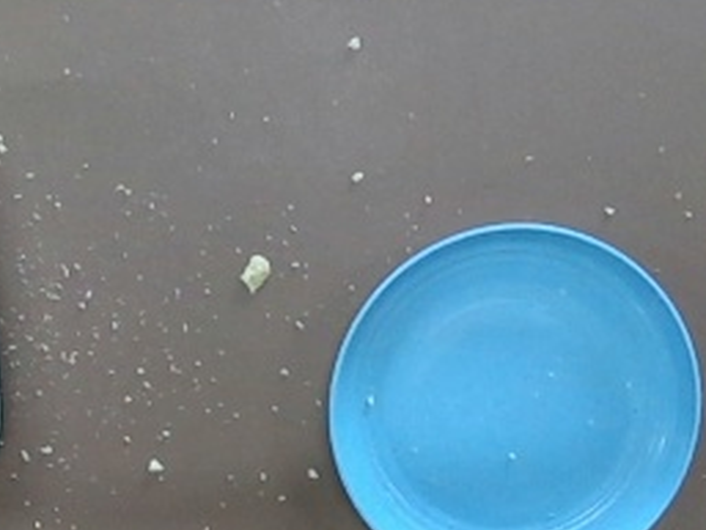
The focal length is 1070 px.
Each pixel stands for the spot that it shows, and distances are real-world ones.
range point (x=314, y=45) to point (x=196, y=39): 2.5 inches.
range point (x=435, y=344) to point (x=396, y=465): 2.7 inches.
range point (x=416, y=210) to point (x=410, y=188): 0.5 inches.
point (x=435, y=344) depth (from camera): 22.8 inches.
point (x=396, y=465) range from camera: 22.8 inches.
